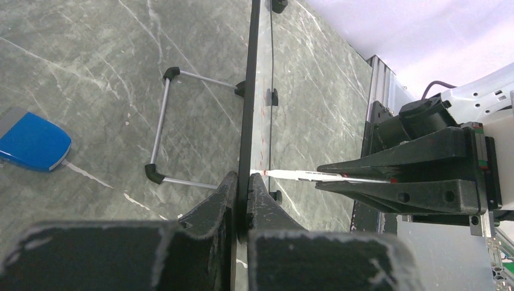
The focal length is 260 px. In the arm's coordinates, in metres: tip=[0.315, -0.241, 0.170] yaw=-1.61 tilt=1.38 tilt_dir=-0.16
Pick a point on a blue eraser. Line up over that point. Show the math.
Blue eraser: at (34, 142)
Spot straight below the gripper: (168, 221)
Error right in the picture ≈ -0.129 m
Error up in the picture ≈ 0.051 m
Picture right, in the arm's axes = (cos(yaw), sin(yaw)) = (cos(-1.61), sin(-1.61)) = (-0.039, -0.999)
Picture up, in the arm's axes = (-sin(yaw), cos(yaw)) = (0.999, -0.039)
Move = error right * picture right + error up * picture up = -0.129 * (-0.039, -0.999) + 0.051 * (0.999, -0.039) = (0.056, 0.127) m
New position = tip + move = (0.315, -0.241) + (0.056, 0.127) = (0.371, -0.114) m
Length of the move = sqrt(0.056^2 + 0.127^2) = 0.139 m
Already lined up (within 0.02 m)? 0.139 >= 0.02, so no
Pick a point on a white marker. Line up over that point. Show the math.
White marker: at (307, 176)
Spot straight below the gripper: (168, 221)
Error right in the picture ≈ 0.097 m
Error up in the picture ≈ 0.036 m
Picture right, in the arm's axes = (cos(yaw), sin(yaw)) = (cos(-1.61), sin(-1.61)) = (-0.039, -0.999)
Picture up, in the arm's axes = (-sin(yaw), cos(yaw)) = (0.999, -0.039)
Move = error right * picture right + error up * picture up = 0.097 * (-0.039, -0.999) + 0.036 * (0.999, -0.039) = (0.032, -0.098) m
New position = tip + move = (0.315, -0.241) + (0.032, -0.098) = (0.347, -0.339) m
Length of the move = sqrt(0.032^2 + (-0.098)^2) = 0.103 m
Already lined up (within 0.02 m)? 0.103 >= 0.02, so no
